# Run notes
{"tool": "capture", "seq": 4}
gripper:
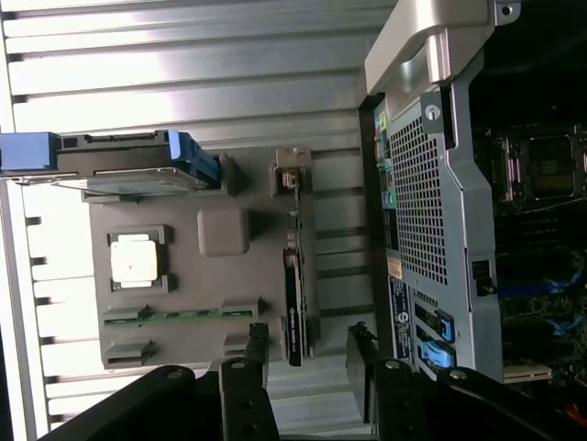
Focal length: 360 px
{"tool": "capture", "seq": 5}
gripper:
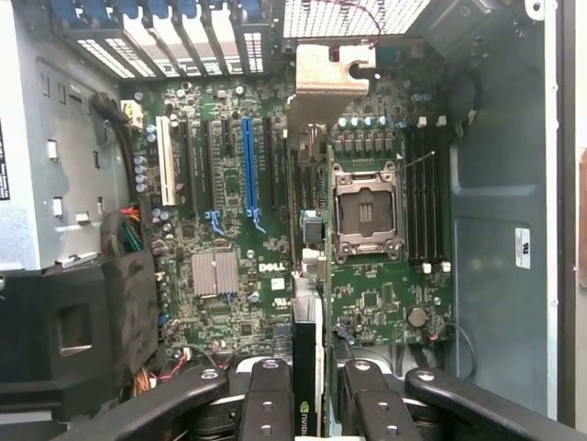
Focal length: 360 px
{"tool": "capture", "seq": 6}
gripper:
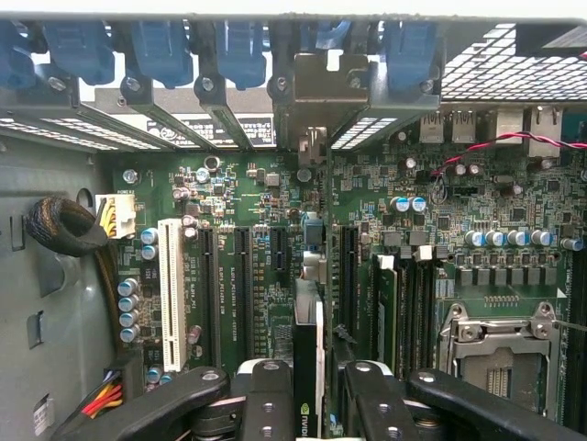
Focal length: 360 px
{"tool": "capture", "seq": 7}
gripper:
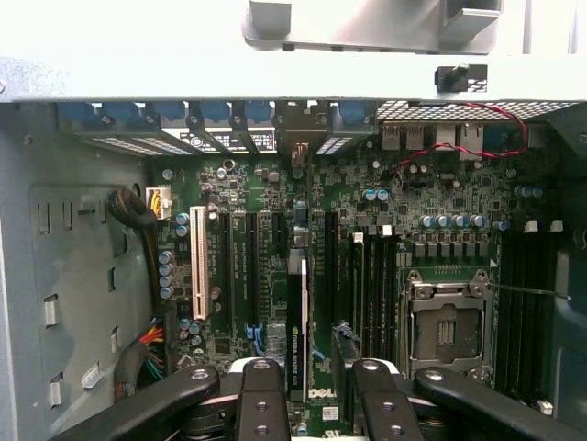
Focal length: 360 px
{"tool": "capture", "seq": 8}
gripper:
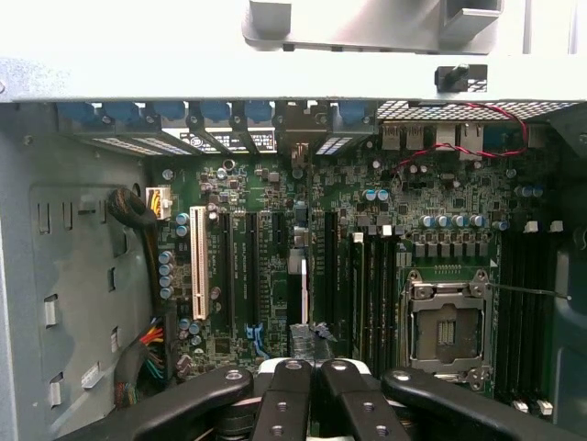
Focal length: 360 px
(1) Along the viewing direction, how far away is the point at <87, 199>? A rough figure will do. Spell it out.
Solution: Twenty centimetres.
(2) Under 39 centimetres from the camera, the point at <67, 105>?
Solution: Yes.
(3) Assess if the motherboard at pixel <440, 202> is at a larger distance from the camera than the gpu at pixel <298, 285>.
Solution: Yes.
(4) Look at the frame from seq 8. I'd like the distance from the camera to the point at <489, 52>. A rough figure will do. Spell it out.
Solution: Twenty-nine centimetres.
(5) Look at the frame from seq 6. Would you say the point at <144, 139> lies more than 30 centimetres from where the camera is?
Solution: No.
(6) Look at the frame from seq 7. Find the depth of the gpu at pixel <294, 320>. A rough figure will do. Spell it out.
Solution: Twenty-one centimetres.
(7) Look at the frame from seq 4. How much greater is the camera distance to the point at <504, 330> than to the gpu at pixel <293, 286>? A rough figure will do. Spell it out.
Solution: Seven centimetres.
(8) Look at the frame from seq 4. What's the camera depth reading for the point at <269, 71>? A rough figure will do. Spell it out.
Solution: Thirty-six centimetres.
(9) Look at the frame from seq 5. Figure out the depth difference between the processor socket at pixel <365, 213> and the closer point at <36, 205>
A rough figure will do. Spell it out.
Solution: Fifteen centimetres.
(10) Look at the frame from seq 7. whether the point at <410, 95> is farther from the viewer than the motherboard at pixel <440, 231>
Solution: No.
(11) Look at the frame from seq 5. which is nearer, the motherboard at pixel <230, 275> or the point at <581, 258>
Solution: The point at <581, 258>.
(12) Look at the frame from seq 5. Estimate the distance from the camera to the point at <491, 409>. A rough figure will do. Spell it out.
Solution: Eight centimetres.
